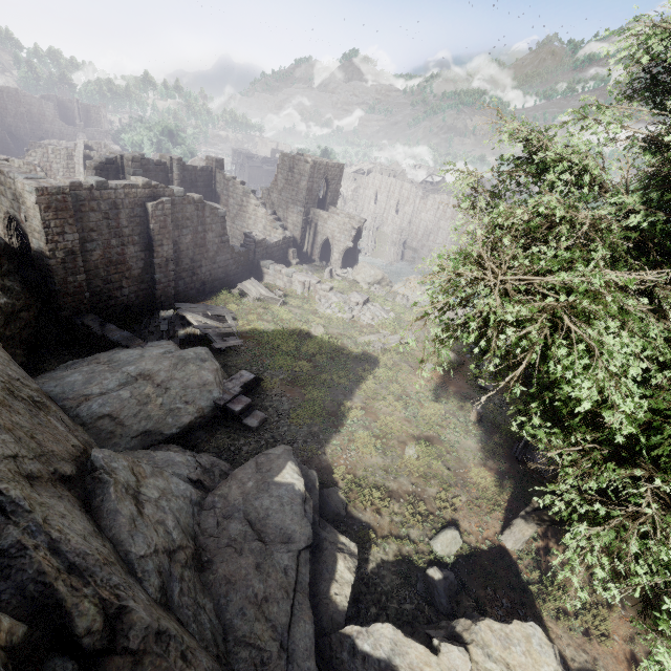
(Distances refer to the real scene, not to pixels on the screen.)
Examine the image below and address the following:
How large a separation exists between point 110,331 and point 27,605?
14189 millimetres

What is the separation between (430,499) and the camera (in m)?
11.6

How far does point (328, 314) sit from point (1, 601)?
822 inches

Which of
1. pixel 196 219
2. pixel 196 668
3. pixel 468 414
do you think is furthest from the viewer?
pixel 196 219

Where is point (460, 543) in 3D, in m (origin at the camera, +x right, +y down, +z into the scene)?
(3.73, 6.19, 9.98)

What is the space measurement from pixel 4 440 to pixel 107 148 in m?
53.4

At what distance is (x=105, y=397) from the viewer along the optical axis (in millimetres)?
11805

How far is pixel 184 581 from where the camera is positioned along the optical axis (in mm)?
6461

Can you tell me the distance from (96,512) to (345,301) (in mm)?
20576

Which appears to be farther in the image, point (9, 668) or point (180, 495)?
point (180, 495)

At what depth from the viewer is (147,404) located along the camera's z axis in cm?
1224

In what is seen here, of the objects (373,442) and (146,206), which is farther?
(146,206)

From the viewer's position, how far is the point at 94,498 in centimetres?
688

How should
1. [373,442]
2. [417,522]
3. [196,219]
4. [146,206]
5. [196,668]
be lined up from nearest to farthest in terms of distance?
1. [196,668]
2. [417,522]
3. [373,442]
4. [146,206]
5. [196,219]

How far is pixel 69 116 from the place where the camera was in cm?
7744

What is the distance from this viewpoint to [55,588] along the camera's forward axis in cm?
422

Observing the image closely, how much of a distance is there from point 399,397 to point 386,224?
5752 centimetres

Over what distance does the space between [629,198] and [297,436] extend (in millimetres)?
11897

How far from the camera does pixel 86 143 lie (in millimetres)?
43531

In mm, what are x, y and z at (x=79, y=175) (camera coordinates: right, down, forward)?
(-24426, -15235, 31969)

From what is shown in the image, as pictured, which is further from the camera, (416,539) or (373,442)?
(373,442)

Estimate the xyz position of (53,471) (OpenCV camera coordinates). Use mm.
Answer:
(-5497, 2651, 6551)

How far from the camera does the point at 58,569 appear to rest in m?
4.43
